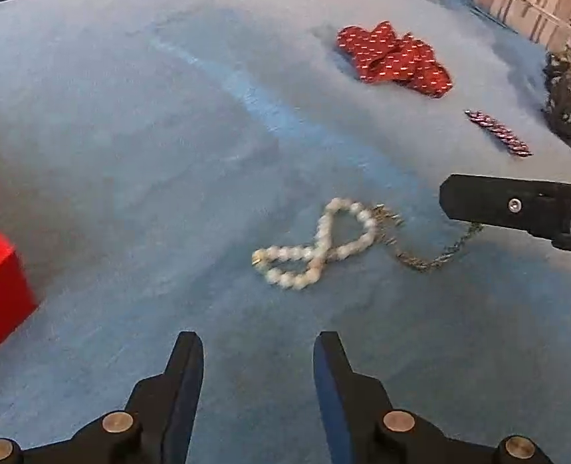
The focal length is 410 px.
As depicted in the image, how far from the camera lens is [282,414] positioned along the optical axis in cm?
13.3

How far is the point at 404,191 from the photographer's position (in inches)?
8.89

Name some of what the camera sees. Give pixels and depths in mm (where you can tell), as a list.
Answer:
- blue blanket (143, 165): 195 mm
- pearl bracelet (316, 246)

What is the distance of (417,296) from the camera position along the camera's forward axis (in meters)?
0.18

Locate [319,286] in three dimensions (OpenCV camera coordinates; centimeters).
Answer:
(1.5, 2.3, 17.3)

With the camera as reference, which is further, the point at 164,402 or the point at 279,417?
the point at 279,417

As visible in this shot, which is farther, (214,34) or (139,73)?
(214,34)

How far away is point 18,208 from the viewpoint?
0.16 m

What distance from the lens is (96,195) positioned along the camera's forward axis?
176 mm

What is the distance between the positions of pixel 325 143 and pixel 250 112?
0.05 metres

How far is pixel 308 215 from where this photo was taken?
19.9 cm

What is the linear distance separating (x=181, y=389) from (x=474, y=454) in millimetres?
67

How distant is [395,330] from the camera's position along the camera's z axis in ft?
0.55

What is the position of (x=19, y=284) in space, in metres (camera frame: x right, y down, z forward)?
(-0.092, 0.018, 0.119)

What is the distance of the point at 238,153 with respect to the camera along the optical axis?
216 millimetres

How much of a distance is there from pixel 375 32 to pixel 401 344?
0.27 meters

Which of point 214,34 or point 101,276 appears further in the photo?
point 214,34

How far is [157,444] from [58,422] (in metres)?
0.07
